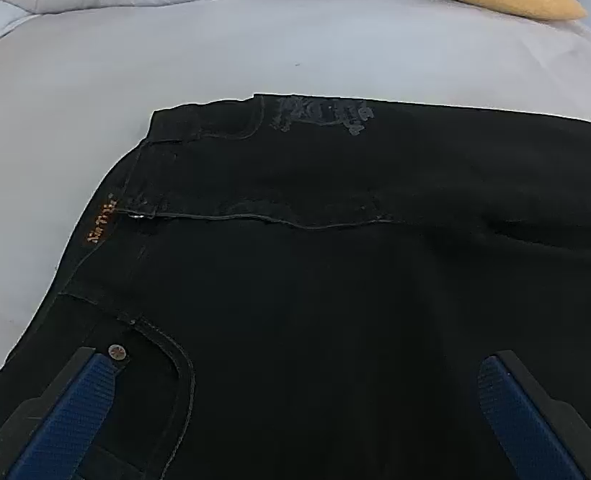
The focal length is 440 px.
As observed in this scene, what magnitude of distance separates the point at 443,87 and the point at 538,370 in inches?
16.08

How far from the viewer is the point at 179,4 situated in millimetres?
809

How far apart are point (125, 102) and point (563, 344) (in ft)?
1.64

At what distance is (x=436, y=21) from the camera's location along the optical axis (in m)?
0.73

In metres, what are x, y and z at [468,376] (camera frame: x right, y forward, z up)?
(0.086, 0.206, -0.068)

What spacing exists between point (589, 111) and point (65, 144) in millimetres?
640

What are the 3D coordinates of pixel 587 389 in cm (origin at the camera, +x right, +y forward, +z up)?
(15.3, 19.2, -8.0)

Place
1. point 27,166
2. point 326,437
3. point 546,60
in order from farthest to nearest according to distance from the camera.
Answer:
point 546,60
point 27,166
point 326,437

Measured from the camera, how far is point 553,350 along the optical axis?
213 mm

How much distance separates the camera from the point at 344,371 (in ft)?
0.71

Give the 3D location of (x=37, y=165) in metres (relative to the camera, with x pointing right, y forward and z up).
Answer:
(-0.260, 0.398, 0.073)

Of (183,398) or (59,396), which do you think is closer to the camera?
(59,396)

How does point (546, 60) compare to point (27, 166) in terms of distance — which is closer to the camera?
point (27, 166)

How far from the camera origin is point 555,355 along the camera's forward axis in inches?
8.28

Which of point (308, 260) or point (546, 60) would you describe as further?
point (546, 60)

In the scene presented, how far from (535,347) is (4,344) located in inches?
12.62

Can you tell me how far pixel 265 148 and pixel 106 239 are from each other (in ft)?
0.48

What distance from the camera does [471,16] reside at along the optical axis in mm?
763

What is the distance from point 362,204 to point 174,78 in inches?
13.97

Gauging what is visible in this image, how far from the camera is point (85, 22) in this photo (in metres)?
0.76

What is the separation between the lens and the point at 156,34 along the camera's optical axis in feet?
2.20

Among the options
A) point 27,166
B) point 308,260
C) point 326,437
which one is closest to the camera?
point 326,437

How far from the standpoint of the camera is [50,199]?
35.8 centimetres
